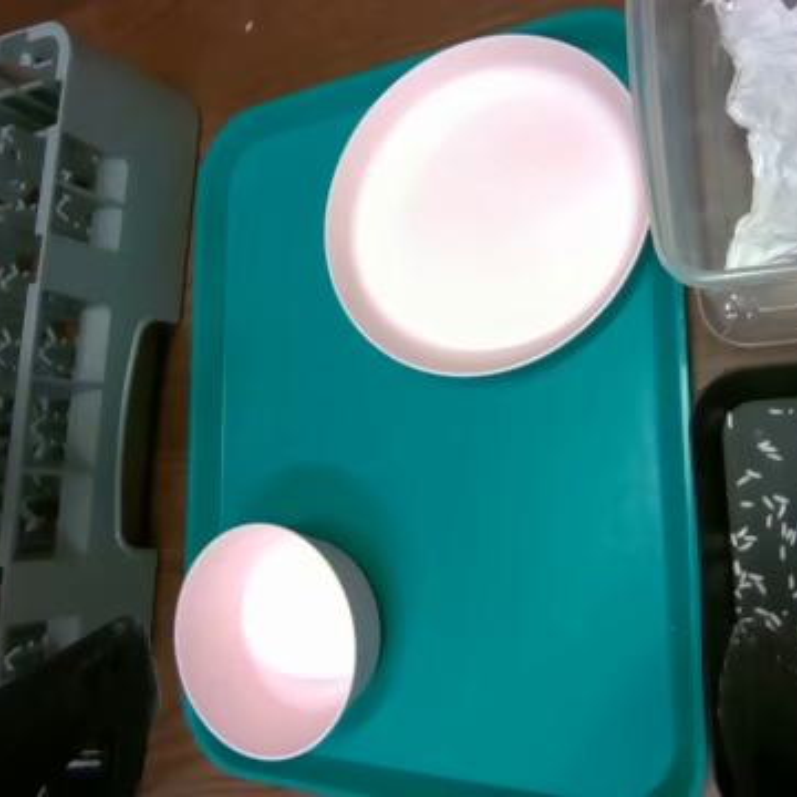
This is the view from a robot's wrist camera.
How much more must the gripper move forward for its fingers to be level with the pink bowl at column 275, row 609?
Around 25.8 centimetres to go.
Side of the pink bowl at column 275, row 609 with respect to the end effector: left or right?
That's left.
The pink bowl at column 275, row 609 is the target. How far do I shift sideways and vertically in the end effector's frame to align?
Shift 9.5 centimetres left and 21.7 centimetres down.
